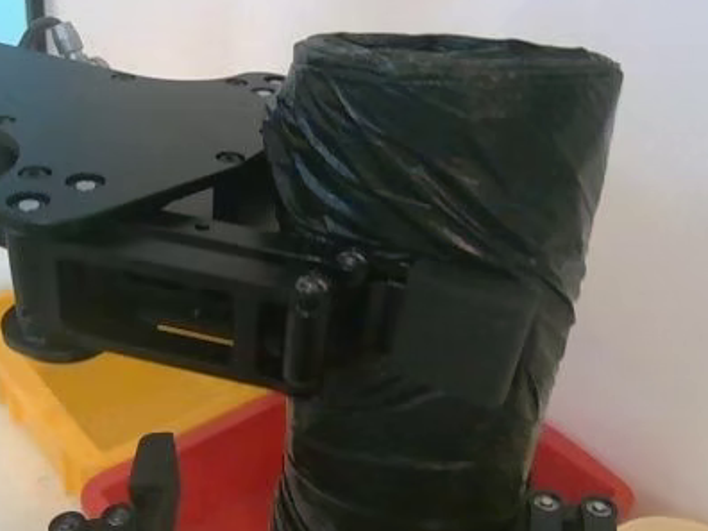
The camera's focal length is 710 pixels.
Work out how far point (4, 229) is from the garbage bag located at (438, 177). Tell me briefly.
Taking depth into account, point (4, 229) and the garbage bag located at (438, 177) are 2.3 inches apart.

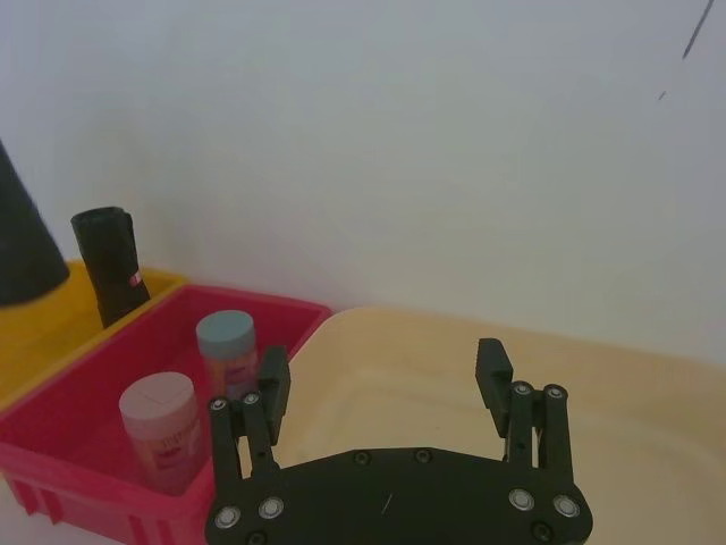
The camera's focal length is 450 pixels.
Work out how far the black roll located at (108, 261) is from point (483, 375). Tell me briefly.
Taking depth into account, the black roll located at (108, 261) and point (483, 375) are 15.4 inches apart.

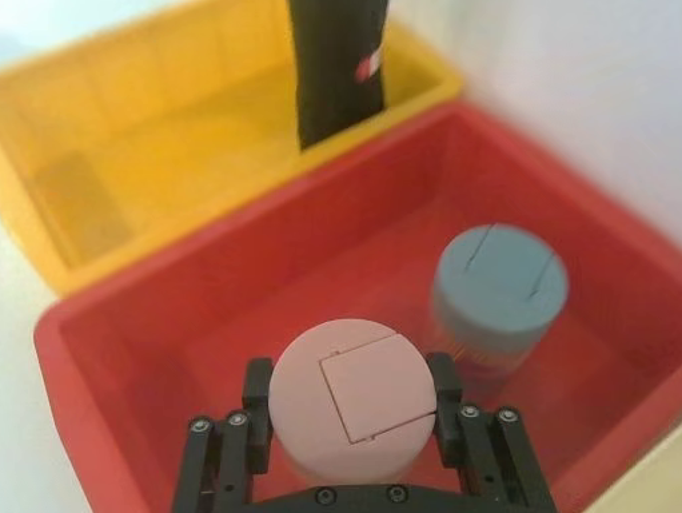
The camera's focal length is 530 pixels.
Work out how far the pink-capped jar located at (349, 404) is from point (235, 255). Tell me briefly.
Taking depth into account, the pink-capped jar located at (349, 404) and point (235, 255) are 4.6 inches apart.

